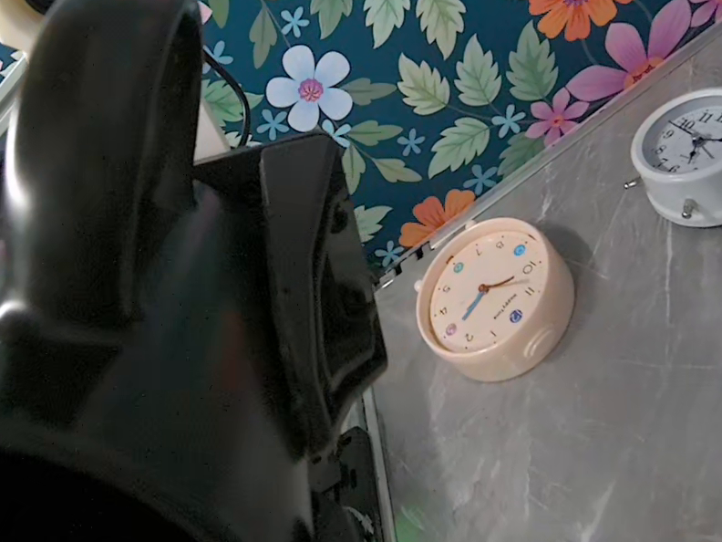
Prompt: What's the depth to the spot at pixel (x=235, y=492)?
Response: 0.077 meters

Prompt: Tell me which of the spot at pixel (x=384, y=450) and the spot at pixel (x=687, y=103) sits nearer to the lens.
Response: the spot at pixel (x=687, y=103)

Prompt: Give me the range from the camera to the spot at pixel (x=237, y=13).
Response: 0.550 meters

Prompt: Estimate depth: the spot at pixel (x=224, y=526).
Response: 0.071 meters

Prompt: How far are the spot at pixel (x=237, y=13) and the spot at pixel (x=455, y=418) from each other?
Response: 0.386 meters

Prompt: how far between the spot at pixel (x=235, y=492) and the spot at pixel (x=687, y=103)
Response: 0.480 meters

